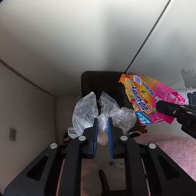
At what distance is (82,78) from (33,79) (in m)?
0.20

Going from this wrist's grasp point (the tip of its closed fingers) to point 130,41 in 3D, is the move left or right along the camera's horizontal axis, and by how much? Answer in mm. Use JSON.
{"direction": "right", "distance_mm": 59}

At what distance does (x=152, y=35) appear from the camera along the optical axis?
131 millimetres

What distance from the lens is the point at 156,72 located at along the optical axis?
30.1cm

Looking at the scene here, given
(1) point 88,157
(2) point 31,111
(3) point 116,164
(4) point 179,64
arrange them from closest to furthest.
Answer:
(1) point 88,157 → (4) point 179,64 → (2) point 31,111 → (3) point 116,164

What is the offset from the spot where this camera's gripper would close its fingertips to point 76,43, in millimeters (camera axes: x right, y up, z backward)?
(-53, 143, -31)

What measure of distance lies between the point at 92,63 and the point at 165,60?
0.749 feet

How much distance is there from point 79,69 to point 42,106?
0.29 meters

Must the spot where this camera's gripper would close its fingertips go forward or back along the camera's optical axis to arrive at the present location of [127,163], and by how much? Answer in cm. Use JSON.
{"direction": "back", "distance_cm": 8.3}

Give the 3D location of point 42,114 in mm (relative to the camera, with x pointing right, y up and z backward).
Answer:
(-276, -83, -399)

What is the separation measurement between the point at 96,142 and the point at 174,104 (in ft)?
0.35

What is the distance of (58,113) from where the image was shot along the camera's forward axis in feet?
1.84

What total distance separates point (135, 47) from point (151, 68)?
140 mm

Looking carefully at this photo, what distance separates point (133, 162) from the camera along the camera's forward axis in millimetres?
46

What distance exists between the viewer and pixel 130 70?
287 mm

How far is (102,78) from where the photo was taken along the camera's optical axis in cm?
31.5

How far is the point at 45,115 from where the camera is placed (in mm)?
424

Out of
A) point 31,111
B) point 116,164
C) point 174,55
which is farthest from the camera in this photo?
point 116,164

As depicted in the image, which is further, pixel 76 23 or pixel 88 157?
pixel 76 23

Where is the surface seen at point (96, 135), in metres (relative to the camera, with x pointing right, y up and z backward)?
(-0.002, -0.037, -0.087)

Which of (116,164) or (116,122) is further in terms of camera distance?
(116,164)

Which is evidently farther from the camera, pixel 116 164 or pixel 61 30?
pixel 116 164

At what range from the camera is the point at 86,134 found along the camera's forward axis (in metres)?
0.08

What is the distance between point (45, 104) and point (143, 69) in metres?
0.48

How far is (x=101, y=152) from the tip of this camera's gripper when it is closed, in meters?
0.53

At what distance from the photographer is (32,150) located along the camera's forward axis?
0.26 metres

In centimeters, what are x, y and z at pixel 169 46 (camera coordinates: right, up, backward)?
(17.1, 12.7, -14.9)
